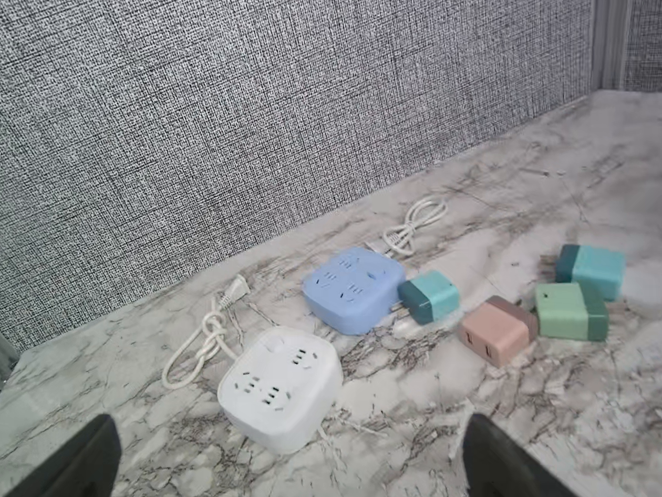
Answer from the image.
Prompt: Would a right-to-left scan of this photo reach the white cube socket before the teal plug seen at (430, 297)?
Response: no

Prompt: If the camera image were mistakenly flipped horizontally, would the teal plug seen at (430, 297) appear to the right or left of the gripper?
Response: left

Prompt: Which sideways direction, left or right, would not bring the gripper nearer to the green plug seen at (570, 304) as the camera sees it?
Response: left

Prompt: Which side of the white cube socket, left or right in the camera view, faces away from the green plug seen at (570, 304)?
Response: left

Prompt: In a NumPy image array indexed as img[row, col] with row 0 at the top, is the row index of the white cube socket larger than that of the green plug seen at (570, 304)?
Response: yes

